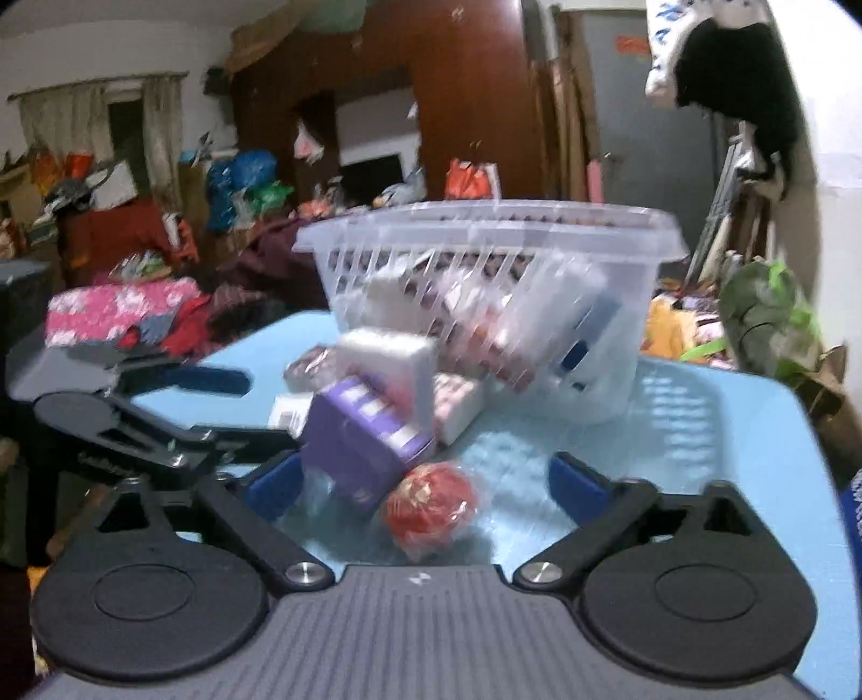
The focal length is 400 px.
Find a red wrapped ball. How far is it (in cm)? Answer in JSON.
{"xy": [431, 506], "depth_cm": 15.3}
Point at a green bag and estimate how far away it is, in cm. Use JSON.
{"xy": [771, 318], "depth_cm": 63.2}
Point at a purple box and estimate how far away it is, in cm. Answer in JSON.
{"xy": [367, 436], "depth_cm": 17.1}
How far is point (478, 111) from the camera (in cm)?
204.6
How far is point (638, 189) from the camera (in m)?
2.078
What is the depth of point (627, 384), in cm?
24.0
